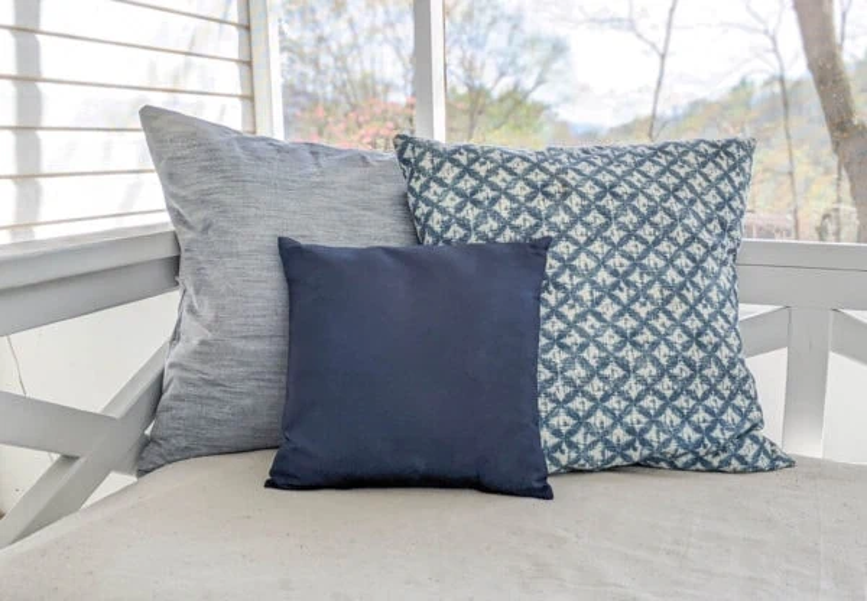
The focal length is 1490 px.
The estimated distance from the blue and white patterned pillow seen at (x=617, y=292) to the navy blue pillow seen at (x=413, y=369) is 0.39 meters.
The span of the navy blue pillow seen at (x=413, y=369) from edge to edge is 0.39 meters.
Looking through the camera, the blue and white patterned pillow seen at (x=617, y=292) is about 2.49 meters away.
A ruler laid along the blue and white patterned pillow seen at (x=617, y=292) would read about 0.66 meters.
